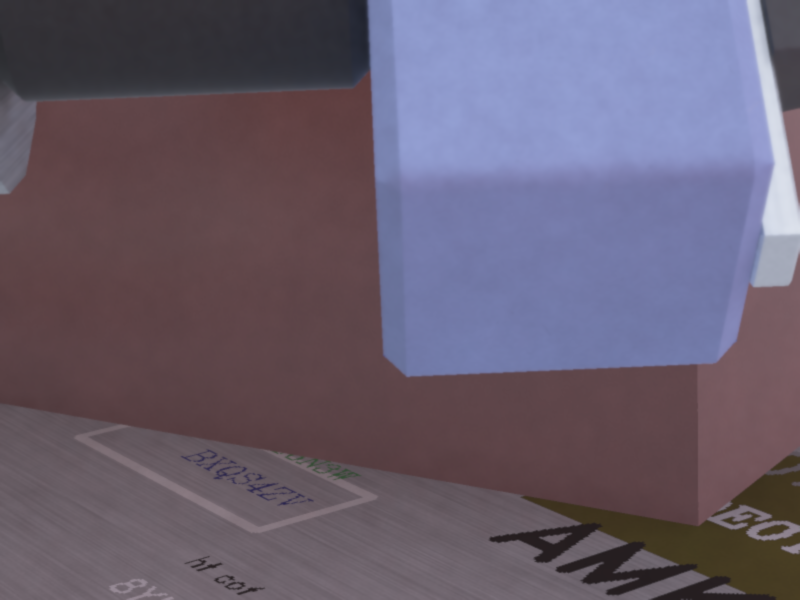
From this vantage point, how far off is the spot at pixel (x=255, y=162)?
About 57.2 centimeters.
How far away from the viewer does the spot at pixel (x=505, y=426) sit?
About 54.9 centimeters.
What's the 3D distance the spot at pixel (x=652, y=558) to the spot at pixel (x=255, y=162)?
About 15.7 centimeters.
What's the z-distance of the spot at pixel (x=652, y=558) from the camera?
About 50.6 centimeters.
